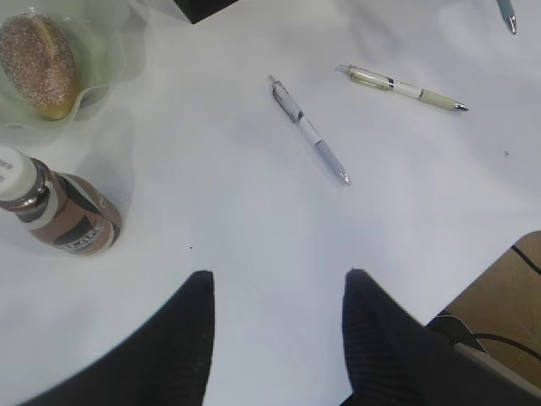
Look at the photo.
* **the point at <238, 303> depth from viewpoint:** 397 mm.
* **the point at <501, 394> vs the point at <520, 285> nearer:** The point at <501, 394>.
* **estimated depth of the point at <194, 43>:** 475 mm.
* **true distance the point at <243, 109> to the point at <201, 203>:** 113 mm.
